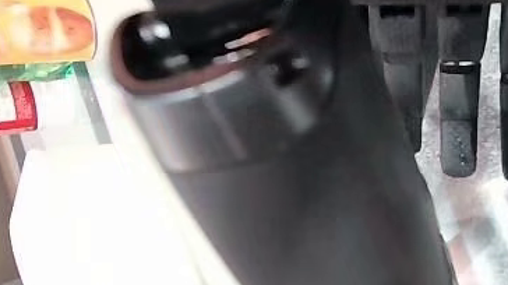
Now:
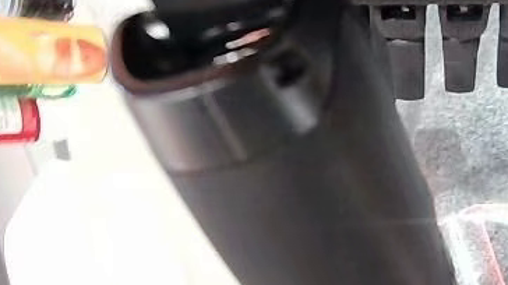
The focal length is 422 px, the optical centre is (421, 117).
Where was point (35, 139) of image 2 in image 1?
[33, 127]
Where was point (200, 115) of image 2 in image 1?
on the gripper
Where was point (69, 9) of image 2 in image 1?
out of view
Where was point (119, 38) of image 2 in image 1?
on the gripper
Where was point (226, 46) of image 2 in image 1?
on the gripper
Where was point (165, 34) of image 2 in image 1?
on the gripper
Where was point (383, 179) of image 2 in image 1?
on the gripper
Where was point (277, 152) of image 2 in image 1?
on the gripper
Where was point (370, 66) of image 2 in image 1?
on the gripper
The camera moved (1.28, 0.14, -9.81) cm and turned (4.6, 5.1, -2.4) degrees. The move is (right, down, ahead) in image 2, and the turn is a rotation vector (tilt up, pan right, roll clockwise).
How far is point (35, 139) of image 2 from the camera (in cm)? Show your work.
Match in image 1: (33, 127)
Lens distortion: small
Without the rotation = (33, 127) rotated by (-4.6, -5.1, 2.4) degrees = (-45, 145)
Disparity in x = -45 - 35 = -80 px
Pixels from centre = -45 - 421 = -466 px
Depth = (focal length * move right - pixels from centre * move ahead) / disparity = (422 * 1.28 - (-466) * (-9.81)) / (-80) = (540.16 - 4571.46) / (-80) = -4031.3 / (-80) = 50.4 cm
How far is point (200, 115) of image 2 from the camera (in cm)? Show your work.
Match in image 1: it moves with the camera, so can't triangulate
Estimated depth ~ 5.4 cm
